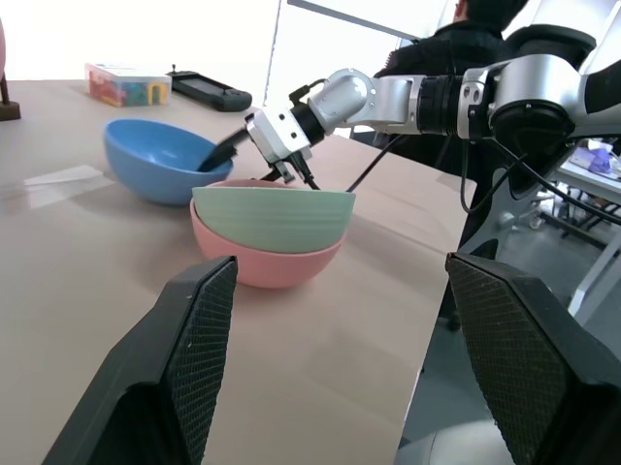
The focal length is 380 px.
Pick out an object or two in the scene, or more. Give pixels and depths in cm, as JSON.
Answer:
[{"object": "pink bowl", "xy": [268, 260], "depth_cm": 28.4}]

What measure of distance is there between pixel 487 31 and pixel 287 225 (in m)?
1.040

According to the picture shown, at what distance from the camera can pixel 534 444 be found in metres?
0.065

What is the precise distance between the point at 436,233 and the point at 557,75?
0.754ft

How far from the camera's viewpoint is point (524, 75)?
0.324 metres

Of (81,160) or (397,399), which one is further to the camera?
(81,160)

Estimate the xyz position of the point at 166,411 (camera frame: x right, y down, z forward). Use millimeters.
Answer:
(-23, 28, 61)

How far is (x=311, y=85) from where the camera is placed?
42.2 cm

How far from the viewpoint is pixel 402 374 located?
277 millimetres

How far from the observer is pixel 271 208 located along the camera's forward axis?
27.0cm

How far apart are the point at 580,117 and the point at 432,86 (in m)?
0.133

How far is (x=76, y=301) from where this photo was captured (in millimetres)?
271

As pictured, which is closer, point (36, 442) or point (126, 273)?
point (36, 442)

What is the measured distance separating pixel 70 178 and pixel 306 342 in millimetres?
335

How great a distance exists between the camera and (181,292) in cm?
7.7

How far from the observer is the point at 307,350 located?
0.916ft

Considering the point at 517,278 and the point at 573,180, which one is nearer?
the point at 517,278

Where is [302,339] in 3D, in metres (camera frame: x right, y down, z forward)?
(-0.005, 0.077, 0.287)
